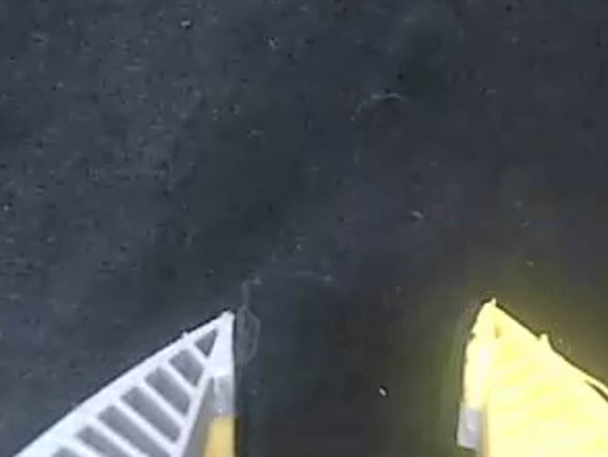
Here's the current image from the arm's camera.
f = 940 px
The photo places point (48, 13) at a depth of 0.158 metres.
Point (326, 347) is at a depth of 0.158 metres.
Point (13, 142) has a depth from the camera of 0.156 metres.
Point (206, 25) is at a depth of 0.161 metres.
